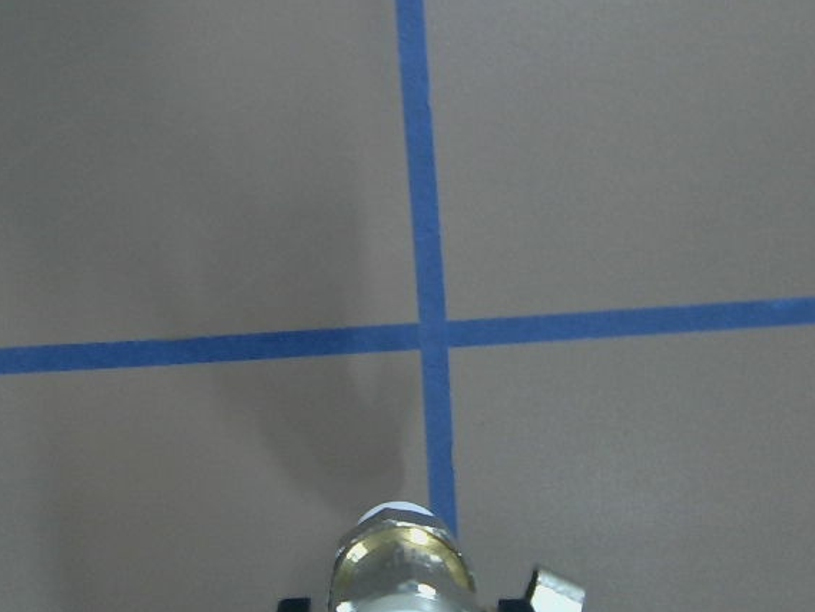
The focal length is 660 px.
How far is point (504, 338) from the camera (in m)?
0.243
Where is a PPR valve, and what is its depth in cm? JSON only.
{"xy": [403, 574], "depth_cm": 17.7}
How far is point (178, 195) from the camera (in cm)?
24.3
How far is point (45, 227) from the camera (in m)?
0.245
